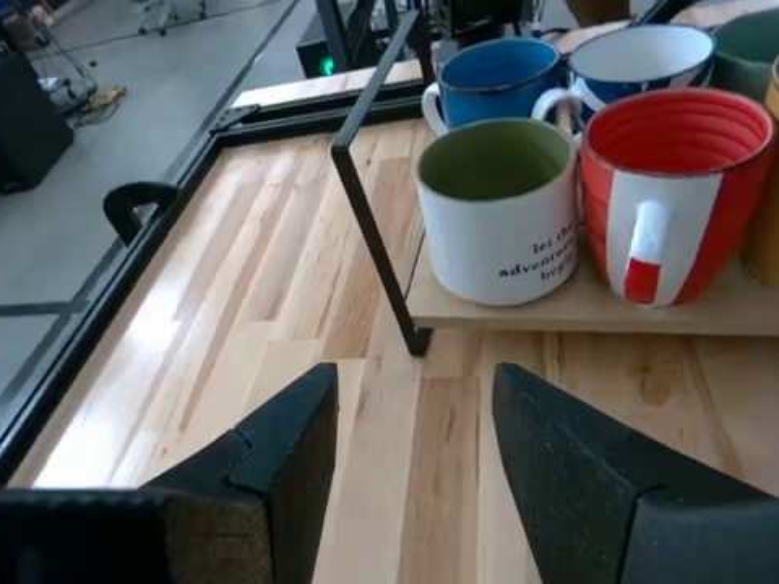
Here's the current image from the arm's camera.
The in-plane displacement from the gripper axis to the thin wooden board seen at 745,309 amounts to 208 mm to the right and 56 mm down.
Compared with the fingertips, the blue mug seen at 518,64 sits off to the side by 96 mm to the right.
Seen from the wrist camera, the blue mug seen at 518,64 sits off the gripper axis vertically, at 85 mm up.
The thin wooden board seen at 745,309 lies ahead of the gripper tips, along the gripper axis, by 190 mm.
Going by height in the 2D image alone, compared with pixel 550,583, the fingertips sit higher.
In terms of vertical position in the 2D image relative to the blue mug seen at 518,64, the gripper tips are further down.
